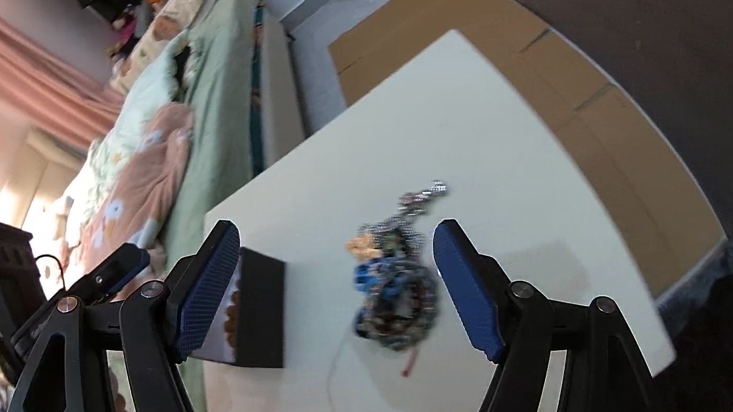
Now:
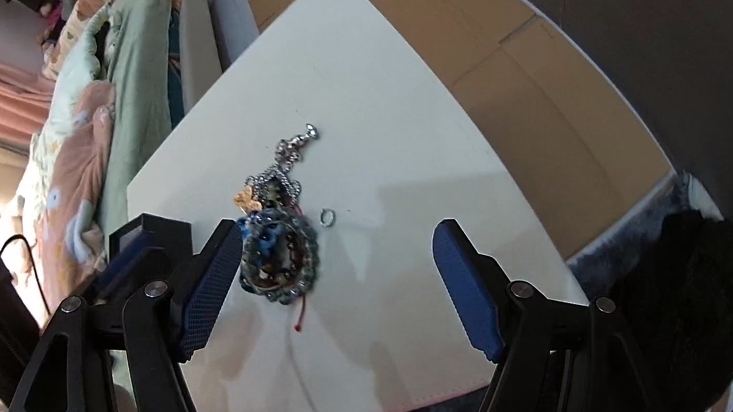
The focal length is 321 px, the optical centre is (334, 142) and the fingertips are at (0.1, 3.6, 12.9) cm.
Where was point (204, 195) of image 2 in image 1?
[302, 234]
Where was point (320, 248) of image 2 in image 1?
[439, 299]
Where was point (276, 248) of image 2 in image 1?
[397, 296]
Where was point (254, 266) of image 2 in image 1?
[374, 312]
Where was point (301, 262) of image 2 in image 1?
[419, 311]
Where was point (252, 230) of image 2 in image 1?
[381, 277]
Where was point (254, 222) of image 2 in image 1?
[382, 270]
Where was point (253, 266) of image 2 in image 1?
[374, 312]
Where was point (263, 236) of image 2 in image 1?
[389, 284]
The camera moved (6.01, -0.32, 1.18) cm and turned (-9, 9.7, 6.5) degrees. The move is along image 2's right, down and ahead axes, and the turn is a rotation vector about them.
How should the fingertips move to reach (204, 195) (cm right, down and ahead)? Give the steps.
Same point in image 1: (302, 234)
Lens distortion: too large to triangulate
Depth by eye ≈ 30.9 cm
Right of the camera ≈ -13.4 cm
Down from the camera ≈ 5.5 cm
Offset = (right, down, depth) − fingertips = (-13.4, 5.5, 30.9) − (0.1, 3.6, 12.9) = (-13.5, 1.9, 18.0) cm
If I closed now, would that point be between the fingertips? no
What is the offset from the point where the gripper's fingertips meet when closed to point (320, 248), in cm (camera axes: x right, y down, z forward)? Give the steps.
Same point in image 1: (439, 299)
Lens distortion: too large to triangulate
Depth by eye ≈ 21.5 cm
Right of the camera ≈ -0.9 cm
Down from the camera ≈ 7.4 cm
Offset = (right, down, depth) − fingertips = (-0.9, 7.4, 21.5) − (0.1, 3.6, 12.9) = (-1.0, 3.8, 8.6) cm
If I closed now, would that point be between the fingertips? no
